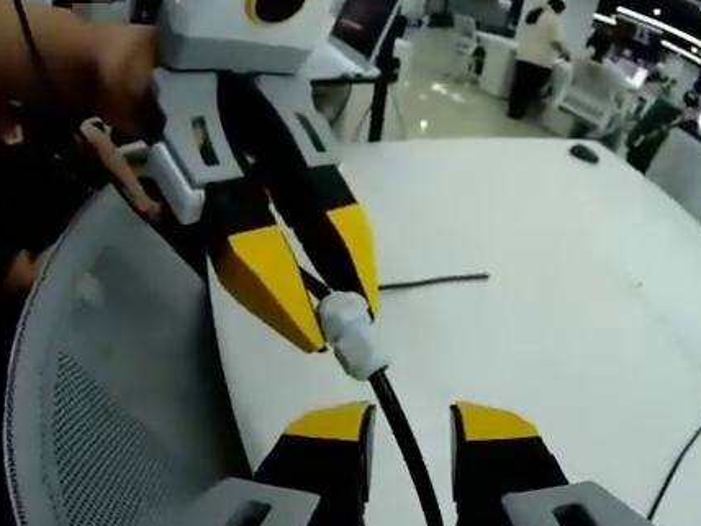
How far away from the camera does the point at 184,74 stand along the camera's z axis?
4.96 inches

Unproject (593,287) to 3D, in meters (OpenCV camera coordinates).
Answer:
(0.362, 0.044, 0.429)

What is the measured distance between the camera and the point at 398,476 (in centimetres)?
25.5

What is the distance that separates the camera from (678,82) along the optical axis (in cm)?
302.9

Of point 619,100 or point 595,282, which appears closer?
point 595,282

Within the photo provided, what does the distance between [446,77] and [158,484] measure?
5019 mm

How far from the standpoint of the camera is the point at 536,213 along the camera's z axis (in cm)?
55.6

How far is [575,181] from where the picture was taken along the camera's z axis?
2.231 feet

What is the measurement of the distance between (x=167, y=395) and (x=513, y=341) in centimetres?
36.1

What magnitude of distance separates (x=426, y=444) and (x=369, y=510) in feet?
0.265

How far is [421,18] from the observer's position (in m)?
4.615

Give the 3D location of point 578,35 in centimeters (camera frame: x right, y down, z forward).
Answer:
(379.5, -389.8, 401.7)

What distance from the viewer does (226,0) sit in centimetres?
10.6

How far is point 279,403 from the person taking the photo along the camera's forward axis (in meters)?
0.298

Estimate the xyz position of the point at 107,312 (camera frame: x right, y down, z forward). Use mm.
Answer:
(-199, 43, 230)

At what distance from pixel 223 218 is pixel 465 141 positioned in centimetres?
75.3

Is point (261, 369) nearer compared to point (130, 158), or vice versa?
point (261, 369)

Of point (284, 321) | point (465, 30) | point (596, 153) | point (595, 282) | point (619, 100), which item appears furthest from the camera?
point (465, 30)

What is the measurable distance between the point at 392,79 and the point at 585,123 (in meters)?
2.795

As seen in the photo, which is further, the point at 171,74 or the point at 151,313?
the point at 151,313

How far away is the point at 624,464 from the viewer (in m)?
0.237

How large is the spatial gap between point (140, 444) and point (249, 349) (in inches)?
6.09

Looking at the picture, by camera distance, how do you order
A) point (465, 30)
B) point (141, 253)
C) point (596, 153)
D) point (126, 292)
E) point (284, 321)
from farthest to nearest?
point (465, 30)
point (596, 153)
point (141, 253)
point (126, 292)
point (284, 321)
